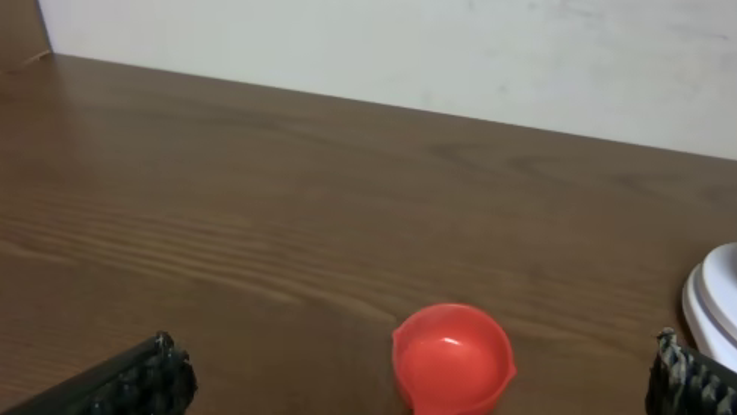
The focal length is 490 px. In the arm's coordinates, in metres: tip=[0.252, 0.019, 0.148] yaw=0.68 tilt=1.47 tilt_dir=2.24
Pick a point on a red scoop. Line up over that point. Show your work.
Red scoop: pixel (453, 347)
Where the gripper would land: below the picture
Error right in the picture ≈ 0.037 m
Error up in the picture ≈ 0.144 m
Picture right, in the arm's axes = (cos(yaw), sin(yaw)) = (cos(0.68), sin(0.68)) = (0.778, 0.629)
Picture up, in the arm's axes = (-sin(yaw), cos(yaw)) = (-0.629, 0.778)
Move = error right * picture right + error up * picture up = 0.037 * (0.778, 0.629) + 0.144 * (-0.629, 0.778) = (-0.062, 0.135) m
Goal = tip + move = (0.252, 0.019) + (-0.062, 0.135) = (0.190, 0.154) m
Length of the move = sqrt((-0.062)^2 + 0.135^2) = 0.149 m
Already lined up (within 0.02 m)? 0.149 >= 0.02, so no
